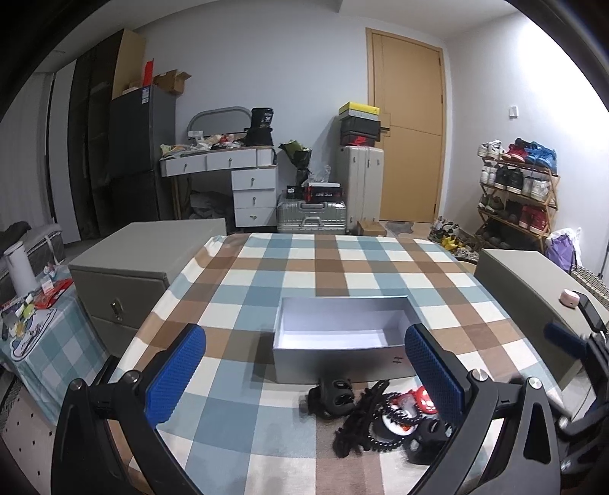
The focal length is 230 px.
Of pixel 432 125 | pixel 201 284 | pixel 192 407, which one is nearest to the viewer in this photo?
pixel 192 407

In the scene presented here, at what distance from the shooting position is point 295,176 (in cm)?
204.5

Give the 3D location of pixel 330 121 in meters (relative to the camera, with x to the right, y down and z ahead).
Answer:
(0.240, -1.283, 1.887)

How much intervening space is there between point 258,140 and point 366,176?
2.852ft

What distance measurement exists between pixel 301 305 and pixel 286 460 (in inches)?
7.91

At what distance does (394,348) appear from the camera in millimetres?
225

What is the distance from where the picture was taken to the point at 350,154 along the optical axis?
156.9cm

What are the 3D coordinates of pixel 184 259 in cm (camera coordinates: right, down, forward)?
(-26.3, -0.1, 46.6)

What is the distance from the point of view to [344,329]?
0.333 metres

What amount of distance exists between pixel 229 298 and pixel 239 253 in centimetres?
19.6

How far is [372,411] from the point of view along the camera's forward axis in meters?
0.198

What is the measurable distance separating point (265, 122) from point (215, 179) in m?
0.795

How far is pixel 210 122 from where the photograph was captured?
1.753 m

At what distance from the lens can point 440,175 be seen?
2134 mm

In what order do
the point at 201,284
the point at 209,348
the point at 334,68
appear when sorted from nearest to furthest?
the point at 209,348
the point at 201,284
the point at 334,68

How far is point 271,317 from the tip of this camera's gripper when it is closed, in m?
0.249

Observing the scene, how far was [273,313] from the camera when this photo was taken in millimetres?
375

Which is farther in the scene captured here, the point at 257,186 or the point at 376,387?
the point at 257,186

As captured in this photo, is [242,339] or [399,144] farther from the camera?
[399,144]

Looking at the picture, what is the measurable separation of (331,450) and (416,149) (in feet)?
8.322

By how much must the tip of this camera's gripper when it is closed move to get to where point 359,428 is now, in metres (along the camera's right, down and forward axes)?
(0.053, 0.128, 0.049)

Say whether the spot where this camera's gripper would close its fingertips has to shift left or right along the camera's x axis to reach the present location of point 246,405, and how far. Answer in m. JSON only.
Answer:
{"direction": "left", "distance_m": 0.066}

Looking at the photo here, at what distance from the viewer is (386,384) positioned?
0.748 ft

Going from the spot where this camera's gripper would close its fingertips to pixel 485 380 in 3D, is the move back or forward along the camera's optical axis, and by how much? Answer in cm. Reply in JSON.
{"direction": "back", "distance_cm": 7.4}

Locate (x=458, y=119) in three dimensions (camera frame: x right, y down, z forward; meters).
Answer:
(1.604, -1.479, 1.729)

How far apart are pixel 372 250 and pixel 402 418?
1.554 ft
